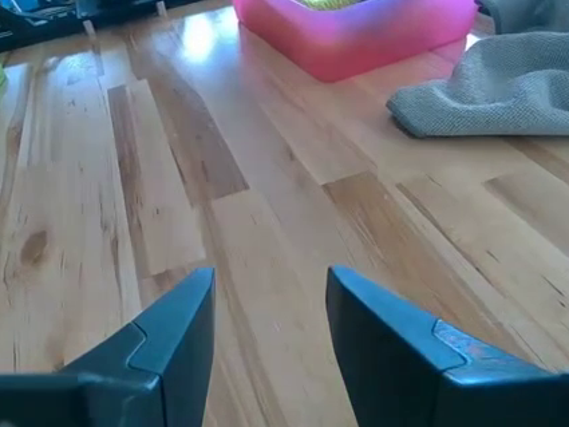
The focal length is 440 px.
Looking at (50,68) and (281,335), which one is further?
(50,68)

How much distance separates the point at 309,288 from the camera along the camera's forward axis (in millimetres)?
242

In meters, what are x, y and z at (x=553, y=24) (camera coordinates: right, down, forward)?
(0.227, -0.161, 0.397)

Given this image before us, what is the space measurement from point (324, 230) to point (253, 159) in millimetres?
93

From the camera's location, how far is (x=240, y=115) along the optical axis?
1.267 ft

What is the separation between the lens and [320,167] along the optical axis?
321 mm

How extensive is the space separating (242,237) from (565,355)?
0.171 metres

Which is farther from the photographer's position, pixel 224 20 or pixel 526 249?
pixel 224 20

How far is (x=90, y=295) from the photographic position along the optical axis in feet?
0.808

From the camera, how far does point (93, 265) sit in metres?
0.264

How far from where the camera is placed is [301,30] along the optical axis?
407 millimetres

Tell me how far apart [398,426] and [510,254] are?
205mm

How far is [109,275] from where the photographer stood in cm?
25.7

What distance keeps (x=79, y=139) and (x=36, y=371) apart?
23.2 centimetres

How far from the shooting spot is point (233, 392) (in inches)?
7.89

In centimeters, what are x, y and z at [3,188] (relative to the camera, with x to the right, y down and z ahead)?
(-23.2, -2.1, 33.2)

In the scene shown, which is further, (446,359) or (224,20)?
(224,20)

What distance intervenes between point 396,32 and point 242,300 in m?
0.296

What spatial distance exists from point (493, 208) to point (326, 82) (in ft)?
0.663

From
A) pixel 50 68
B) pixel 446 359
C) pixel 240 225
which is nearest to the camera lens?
pixel 446 359

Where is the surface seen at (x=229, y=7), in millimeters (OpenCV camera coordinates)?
(-79, -293, 611)

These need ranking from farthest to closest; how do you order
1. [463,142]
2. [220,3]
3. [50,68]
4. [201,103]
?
[220,3]
[50,68]
[201,103]
[463,142]

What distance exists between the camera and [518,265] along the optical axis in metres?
0.245
